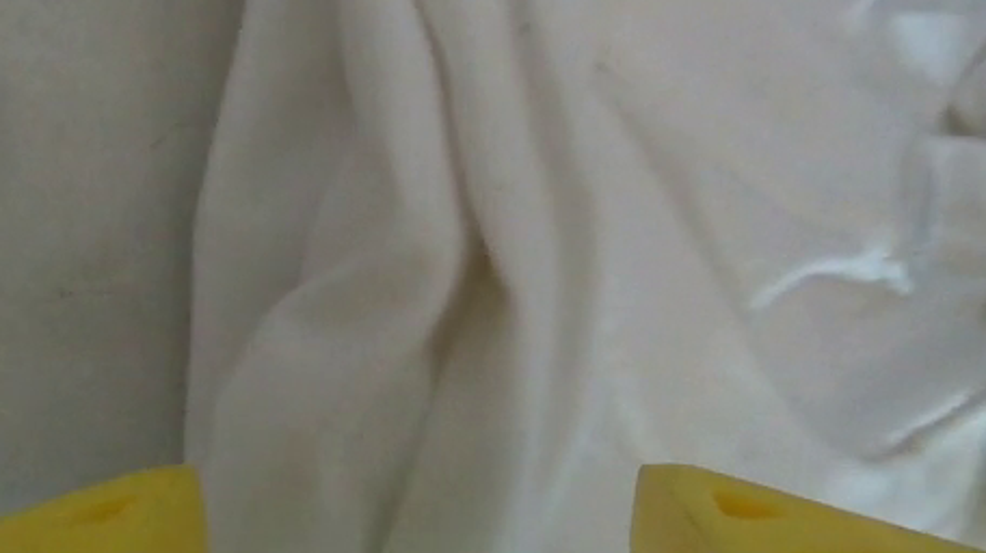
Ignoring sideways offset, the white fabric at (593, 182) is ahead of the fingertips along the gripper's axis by 0.046 metres.
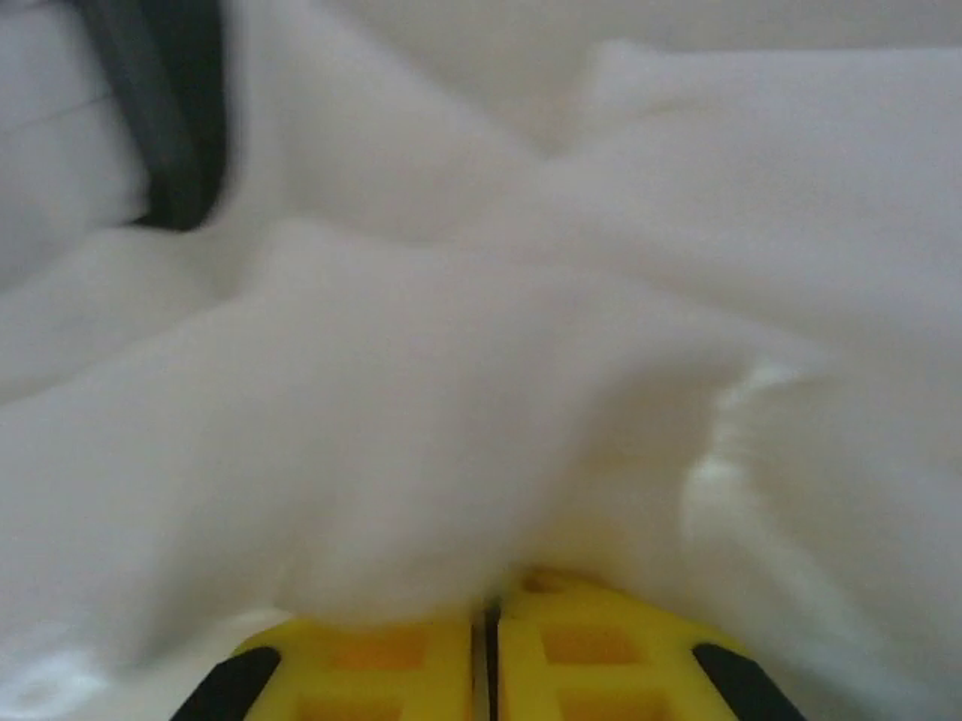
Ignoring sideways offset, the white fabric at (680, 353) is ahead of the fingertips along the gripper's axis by 0.006 metres.
